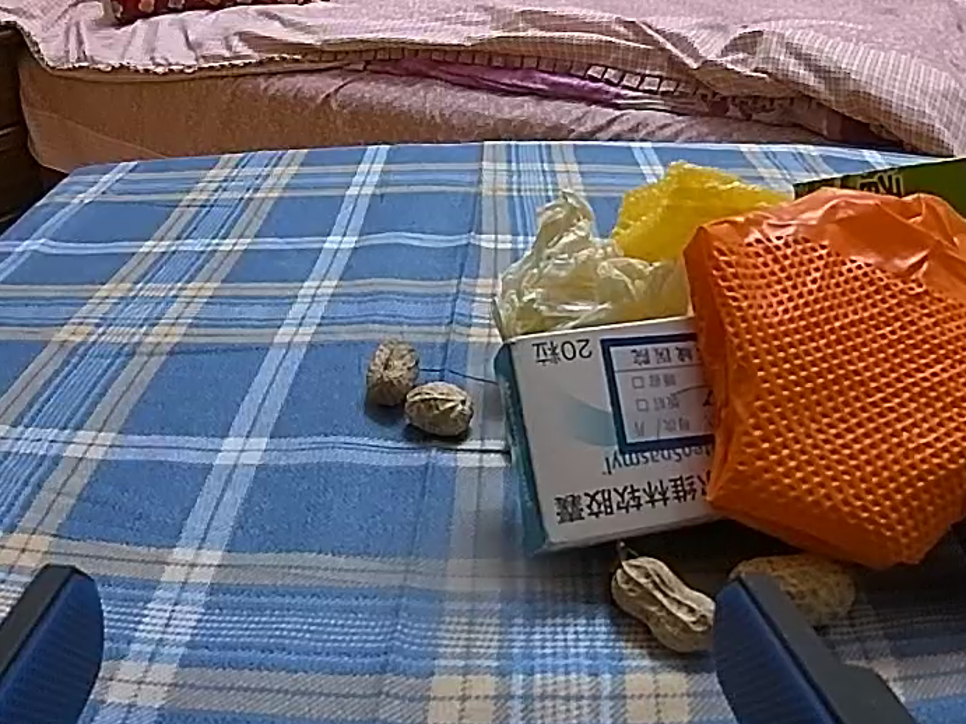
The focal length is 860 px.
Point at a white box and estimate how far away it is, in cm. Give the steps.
Pixel: (613, 424)
Edges: (594, 327), (629, 535)
Size in the image = sqrt((629 - 594)^2 + (535 - 327)^2) = 211 px
Physical size: about 4.8 cm
Distance = focal length * physical size / size in the image = 860 * 4.8 / 211 = 19.6 cm
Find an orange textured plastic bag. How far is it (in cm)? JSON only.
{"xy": [868, 361], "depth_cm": 17.1}
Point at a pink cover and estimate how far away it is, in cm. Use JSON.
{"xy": [907, 59], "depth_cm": 81.0}
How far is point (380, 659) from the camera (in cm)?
16.8
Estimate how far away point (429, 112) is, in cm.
111.9
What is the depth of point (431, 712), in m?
0.155
